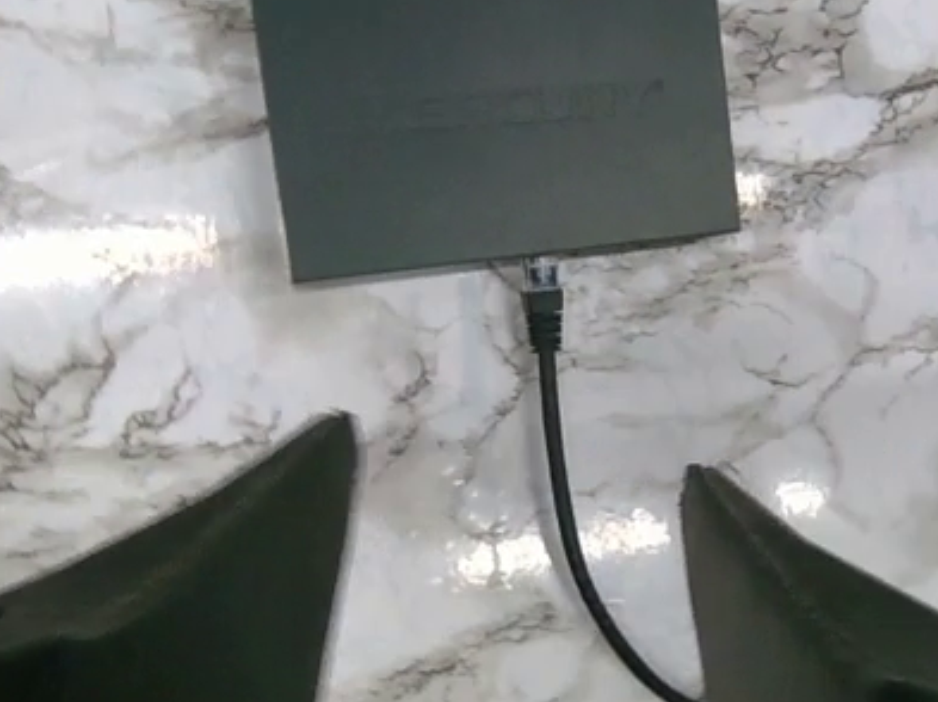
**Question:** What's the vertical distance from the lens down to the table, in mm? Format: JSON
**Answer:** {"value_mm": 328}

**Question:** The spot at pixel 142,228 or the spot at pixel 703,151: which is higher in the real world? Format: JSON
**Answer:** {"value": "spot at pixel 703,151"}

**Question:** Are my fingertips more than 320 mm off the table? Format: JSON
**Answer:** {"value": false}

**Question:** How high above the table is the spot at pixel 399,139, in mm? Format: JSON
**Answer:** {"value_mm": 25}

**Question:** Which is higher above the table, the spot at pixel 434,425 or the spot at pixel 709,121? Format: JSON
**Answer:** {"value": "spot at pixel 709,121"}

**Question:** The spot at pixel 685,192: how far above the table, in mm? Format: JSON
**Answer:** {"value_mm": 26}

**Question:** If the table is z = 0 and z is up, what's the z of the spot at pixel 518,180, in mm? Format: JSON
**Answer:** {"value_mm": 25}

